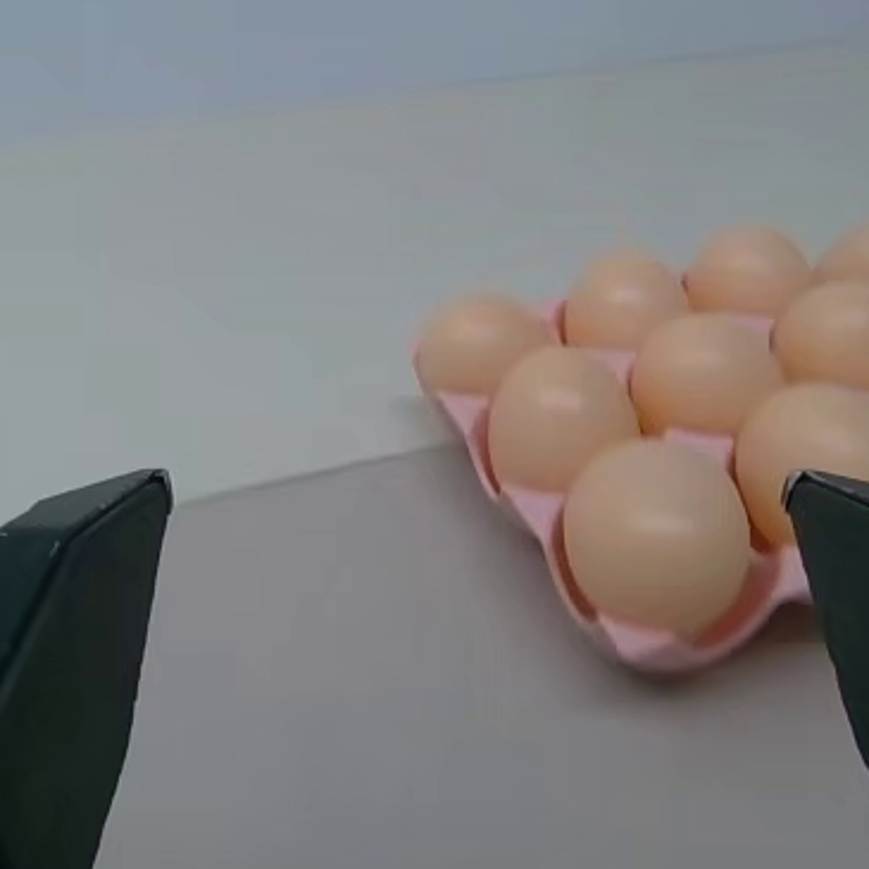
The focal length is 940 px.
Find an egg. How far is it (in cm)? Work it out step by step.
Location: (655, 522)
Opposite edges: (565, 511), (748, 557)
Apparent span = √((748 − 565)² + (557 − 511)²) = 189 px
Actual span ≈ 4.1 cm
Distance from the camera = focal length × actual span ÷ apparent span = 940 × 4.1 ÷ 189 = 20.4 cm
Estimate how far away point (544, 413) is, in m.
0.24
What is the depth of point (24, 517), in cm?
8.3
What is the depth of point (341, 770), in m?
0.19
